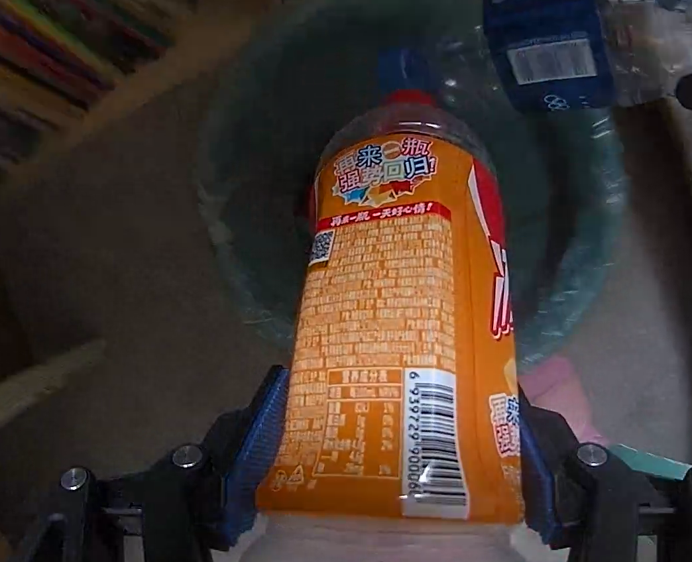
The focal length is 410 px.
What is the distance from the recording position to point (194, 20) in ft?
1.363

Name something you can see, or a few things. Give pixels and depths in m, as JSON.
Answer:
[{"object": "orange bottle", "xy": [396, 331], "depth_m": 0.085}, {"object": "teal bin", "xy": [588, 264], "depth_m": 0.217}]

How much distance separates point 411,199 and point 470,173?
2.0 centimetres

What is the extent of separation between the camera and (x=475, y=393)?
0.264 ft

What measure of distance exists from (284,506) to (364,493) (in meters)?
0.017

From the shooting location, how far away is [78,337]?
17.91 inches

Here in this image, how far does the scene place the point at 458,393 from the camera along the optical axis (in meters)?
0.079

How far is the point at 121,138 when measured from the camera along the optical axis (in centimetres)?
43.6

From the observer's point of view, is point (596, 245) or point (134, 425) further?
point (134, 425)

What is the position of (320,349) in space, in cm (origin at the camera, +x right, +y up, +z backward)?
(-0.6, -1.5, -9.0)

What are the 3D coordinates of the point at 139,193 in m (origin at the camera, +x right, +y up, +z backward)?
(-0.253, 0.105, -0.445)

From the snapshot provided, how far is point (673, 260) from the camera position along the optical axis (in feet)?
1.582

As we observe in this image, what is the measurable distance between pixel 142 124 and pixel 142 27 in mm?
123

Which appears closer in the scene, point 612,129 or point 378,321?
point 378,321

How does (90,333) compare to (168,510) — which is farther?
(90,333)

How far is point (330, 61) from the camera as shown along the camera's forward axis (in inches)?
7.81

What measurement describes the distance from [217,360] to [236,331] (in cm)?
4.3

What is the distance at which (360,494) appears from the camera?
0.069 meters
